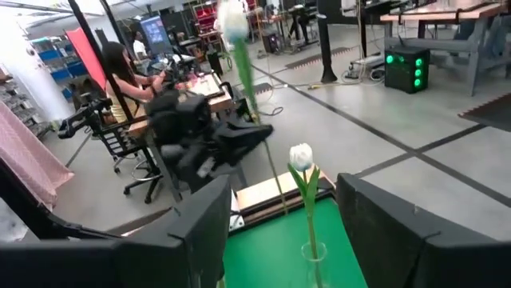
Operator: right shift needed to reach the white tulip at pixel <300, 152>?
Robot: yes
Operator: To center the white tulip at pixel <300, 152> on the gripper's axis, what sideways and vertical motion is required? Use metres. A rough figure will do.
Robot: 0.07 m to the right, 0.13 m down
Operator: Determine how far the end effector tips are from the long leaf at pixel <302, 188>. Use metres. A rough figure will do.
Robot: 0.40 m
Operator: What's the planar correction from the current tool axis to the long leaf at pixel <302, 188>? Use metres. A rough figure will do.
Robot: 0.08 m to the right, 0.20 m down
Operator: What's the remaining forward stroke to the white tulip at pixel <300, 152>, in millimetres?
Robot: 341 mm
